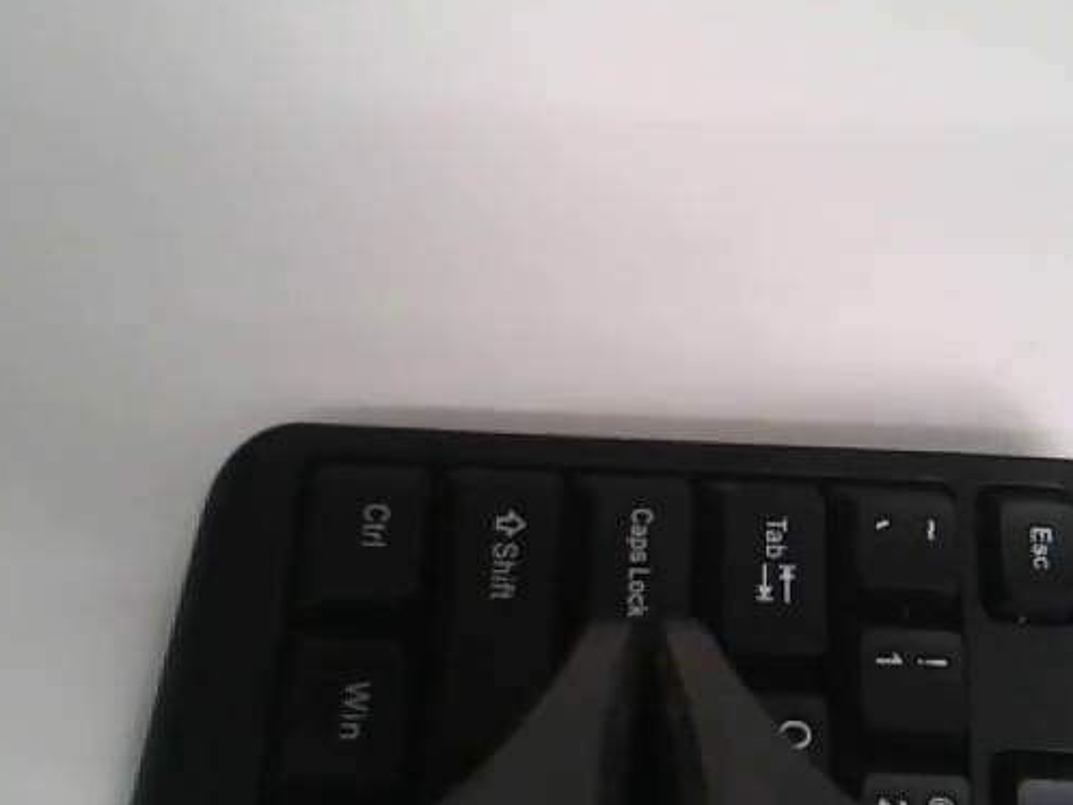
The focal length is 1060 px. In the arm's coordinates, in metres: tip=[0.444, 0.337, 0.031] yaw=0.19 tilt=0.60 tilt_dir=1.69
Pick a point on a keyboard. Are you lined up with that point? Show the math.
Keyboard: pixel (942, 620)
Spot straight below the gripper: (619, 741)
Gap right in the picture: about 0.044 m
Gap up in the picture: about 0.017 m
Picture right, in the arm's axes = (cos(yaw), sin(yaw)) = (cos(0.19), sin(0.19)) = (0.982, 0.189)
Picture up, in the arm's axes = (-sin(yaw), cos(yaw)) = (-0.189, 0.982)
Move = gap right * picture right + gap up * picture up = 0.044 * (0.982, 0.189) + 0.017 * (-0.189, 0.982) = (0.040, 0.025) m
New position = tip + move = (0.444, 0.337) + (0.040, 0.025) = (0.484, 0.362) m
Distance to move = sqrt(0.040^2 + 0.025^2) = 0.047 m
Lined up (within 0.02 m)? 0.047 >= 0.02, so no
